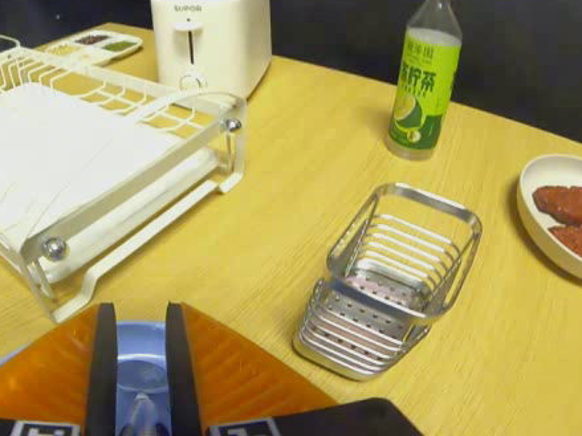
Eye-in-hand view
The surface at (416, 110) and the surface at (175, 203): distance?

I'd say 27.6 cm.

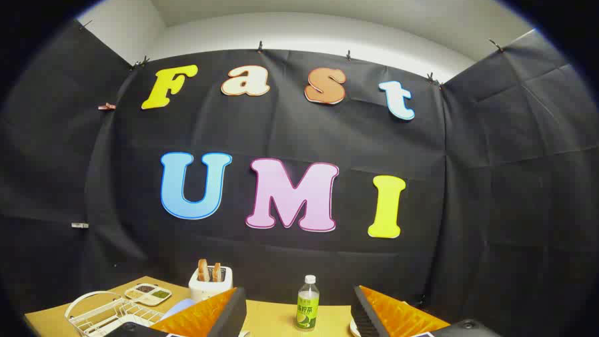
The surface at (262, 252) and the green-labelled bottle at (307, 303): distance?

I'd say 33.7 cm.

